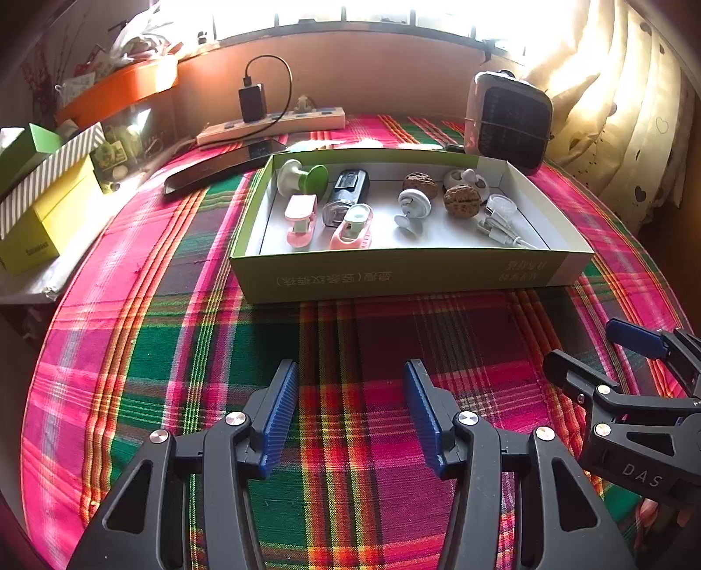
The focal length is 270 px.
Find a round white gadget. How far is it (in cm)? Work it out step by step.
Location: (415, 204)
Endpoints: (399, 206), (430, 213)
Apparent size = sqrt((430 - 399)^2 + (213 - 206)^2) = 32 px
True size ≈ 2.3 cm
Depth = focal length * true size / apparent size = 270 * 2.3 / 32 = 19.4 cm
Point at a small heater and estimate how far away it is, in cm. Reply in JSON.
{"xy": [509, 115], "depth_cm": 22.6}
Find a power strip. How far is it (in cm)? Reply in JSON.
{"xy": [327, 117], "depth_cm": 35.7}
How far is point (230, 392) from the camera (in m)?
0.118
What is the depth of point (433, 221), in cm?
20.1
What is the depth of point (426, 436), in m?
0.079
